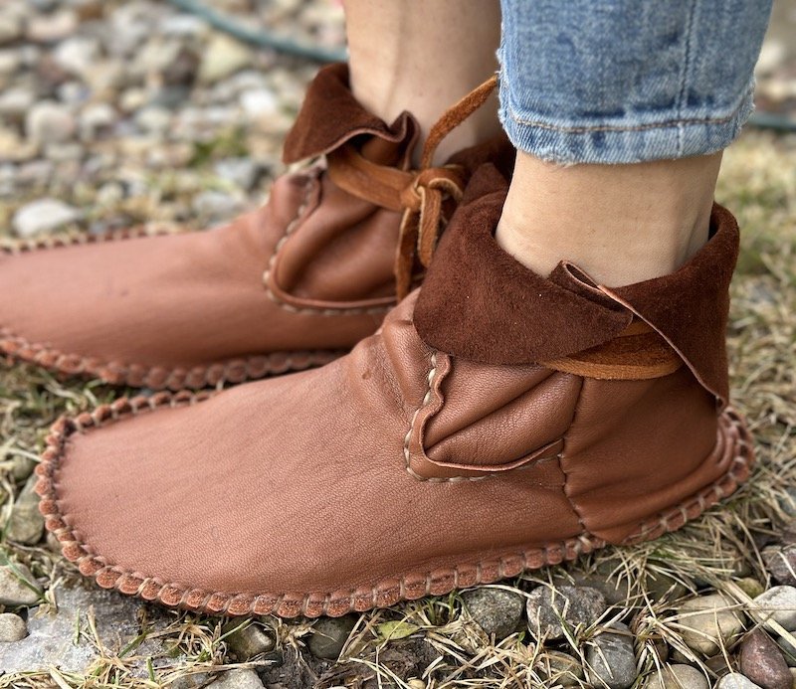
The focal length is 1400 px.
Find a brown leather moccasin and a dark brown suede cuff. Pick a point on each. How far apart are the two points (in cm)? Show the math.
Brown leather moccasin: at (420, 444), depth ~ 54.4 cm
Dark brown suede cuff: at (566, 297), depth ~ 50.8 cm
Offset in the image plane ~ 7.7 cm
Depth offset = 54.4 - 50.8 = 3.6 cm
Straight-line distance = sqrt(offset in the image plane**2 + depth offset**2) = sqrt(7.7**2 + 3.6**2) = 8.5 cm
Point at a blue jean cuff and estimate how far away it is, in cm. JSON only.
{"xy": [625, 134], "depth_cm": 46.6}
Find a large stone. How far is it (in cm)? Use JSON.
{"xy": [562, 609], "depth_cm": 57.1}
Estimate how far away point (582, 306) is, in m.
0.51
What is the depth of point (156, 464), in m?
0.59
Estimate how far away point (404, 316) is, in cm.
56.4
